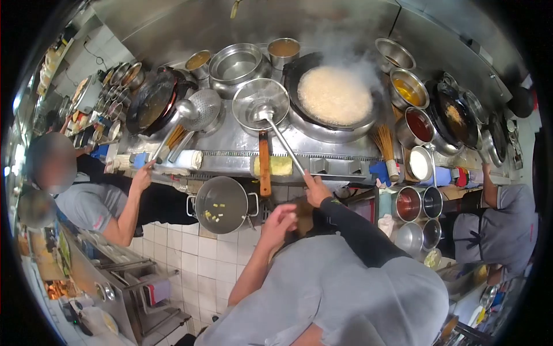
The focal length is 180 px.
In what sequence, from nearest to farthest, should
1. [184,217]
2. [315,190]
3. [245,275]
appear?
[245,275] < [315,190] < [184,217]

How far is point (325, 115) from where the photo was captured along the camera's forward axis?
2.318 ft

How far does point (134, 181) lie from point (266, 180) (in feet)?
1.810

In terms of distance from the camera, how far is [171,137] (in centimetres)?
77.6

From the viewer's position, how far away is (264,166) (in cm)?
68.5

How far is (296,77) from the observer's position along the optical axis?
755mm

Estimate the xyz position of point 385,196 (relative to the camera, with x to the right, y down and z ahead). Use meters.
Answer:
(0.482, 0.105, 0.678)

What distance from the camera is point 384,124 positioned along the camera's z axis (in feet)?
2.427

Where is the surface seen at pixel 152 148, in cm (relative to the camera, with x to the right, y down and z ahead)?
(-80.7, -16.1, 93.2)

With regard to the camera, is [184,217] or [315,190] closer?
[315,190]

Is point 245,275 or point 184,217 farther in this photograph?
point 184,217

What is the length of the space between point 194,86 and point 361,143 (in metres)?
1.033

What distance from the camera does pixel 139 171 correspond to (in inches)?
22.49

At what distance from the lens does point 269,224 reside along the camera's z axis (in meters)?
0.494

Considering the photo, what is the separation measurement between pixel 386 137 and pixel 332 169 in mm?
335

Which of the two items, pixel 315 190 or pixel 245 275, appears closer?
pixel 245 275

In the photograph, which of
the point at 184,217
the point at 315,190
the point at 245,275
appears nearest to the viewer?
the point at 245,275

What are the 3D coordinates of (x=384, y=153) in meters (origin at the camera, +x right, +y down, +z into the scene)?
(0.493, -0.089, 0.700)

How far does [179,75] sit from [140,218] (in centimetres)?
88.5

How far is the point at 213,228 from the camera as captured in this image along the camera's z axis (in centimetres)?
89.7

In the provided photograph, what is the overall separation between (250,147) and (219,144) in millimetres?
184

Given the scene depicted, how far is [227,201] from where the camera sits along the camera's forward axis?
982mm

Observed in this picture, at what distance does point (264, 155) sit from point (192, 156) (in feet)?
1.123
